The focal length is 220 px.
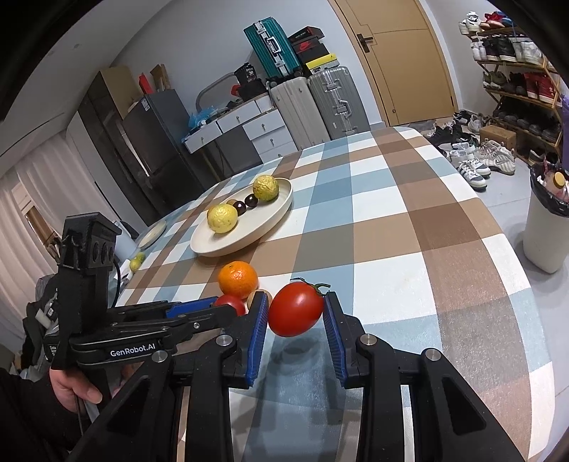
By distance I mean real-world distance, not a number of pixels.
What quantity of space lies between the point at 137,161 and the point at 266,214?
106.14 inches

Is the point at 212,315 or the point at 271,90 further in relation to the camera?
the point at 271,90

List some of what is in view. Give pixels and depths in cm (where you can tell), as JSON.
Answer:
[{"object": "larger tomato", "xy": [297, 309], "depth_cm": 11.3}, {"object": "white bin", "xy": [546, 227]}]

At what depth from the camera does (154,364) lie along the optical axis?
0.185ft

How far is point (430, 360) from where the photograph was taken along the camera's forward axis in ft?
0.194

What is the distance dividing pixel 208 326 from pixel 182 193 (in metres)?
2.544

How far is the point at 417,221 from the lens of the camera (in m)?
0.210

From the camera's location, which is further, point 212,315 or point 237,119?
point 237,119

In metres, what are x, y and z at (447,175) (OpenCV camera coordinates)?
(0.220, -0.101, 0.244)

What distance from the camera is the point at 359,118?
5.137 ft

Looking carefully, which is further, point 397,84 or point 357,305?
point 397,84

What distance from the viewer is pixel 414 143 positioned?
361 mm

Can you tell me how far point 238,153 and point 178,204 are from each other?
0.971 meters

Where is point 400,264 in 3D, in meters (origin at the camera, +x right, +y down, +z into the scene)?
(0.097, 0.017, 0.182)

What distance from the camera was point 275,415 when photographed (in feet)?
0.406

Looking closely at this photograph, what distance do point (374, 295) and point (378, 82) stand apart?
2.474 metres

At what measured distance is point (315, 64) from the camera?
135.5cm

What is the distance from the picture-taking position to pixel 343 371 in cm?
6.6
